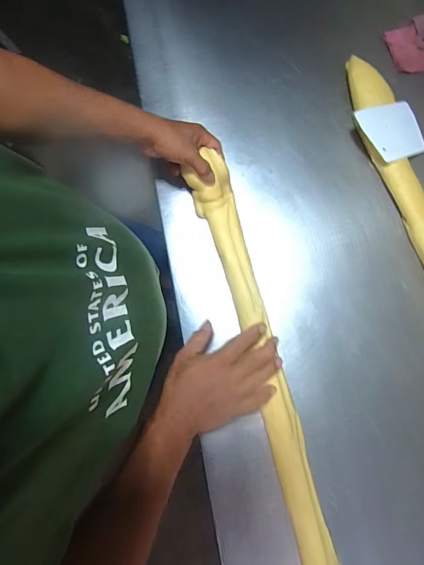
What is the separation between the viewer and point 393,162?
52.5cm

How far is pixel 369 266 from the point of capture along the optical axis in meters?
0.560

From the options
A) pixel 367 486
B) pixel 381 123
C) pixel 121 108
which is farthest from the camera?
pixel 367 486

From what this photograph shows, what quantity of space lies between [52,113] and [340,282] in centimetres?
48.4

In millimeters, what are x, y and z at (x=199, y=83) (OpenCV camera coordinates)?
(-26, -393, 600)

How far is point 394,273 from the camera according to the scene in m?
0.552

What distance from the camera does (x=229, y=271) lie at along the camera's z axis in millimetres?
556

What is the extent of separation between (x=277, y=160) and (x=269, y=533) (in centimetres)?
56.3

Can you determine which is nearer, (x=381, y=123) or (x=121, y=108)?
(x=121, y=108)

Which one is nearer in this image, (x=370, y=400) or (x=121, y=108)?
(x=121, y=108)

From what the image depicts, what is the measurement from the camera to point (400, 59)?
1.912 feet

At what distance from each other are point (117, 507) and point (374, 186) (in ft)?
1.872

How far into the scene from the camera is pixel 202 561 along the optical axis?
1261 mm

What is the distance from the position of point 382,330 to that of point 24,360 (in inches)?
19.90

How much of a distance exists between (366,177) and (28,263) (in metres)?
0.549

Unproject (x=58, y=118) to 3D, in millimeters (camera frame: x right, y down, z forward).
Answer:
(-180, -196, 381)

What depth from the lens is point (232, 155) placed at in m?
0.588

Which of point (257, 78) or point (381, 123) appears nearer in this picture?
point (381, 123)

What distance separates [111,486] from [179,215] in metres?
0.375

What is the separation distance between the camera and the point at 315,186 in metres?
0.573

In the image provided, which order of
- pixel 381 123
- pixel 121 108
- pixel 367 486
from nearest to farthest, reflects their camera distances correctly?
pixel 121 108, pixel 381 123, pixel 367 486

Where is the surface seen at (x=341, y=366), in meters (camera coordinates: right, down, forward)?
(0.207, 0.123, 0.559)

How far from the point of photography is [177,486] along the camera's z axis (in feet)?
4.275
